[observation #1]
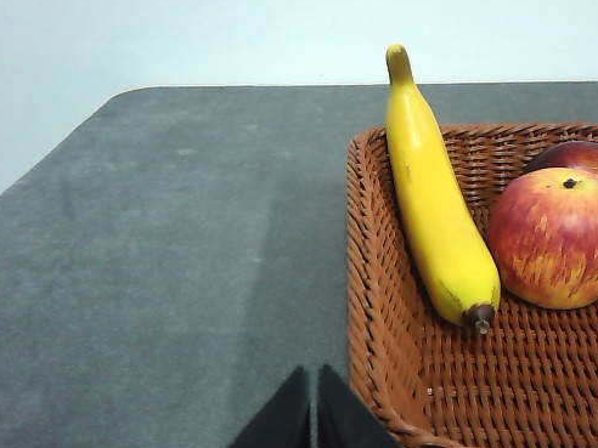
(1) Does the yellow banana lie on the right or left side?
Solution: Right
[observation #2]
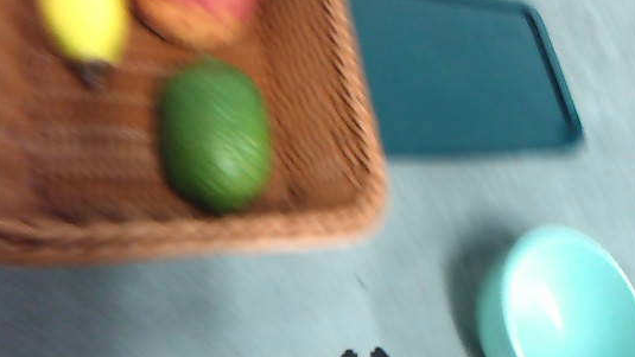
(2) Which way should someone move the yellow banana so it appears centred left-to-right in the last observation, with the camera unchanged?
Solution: Right
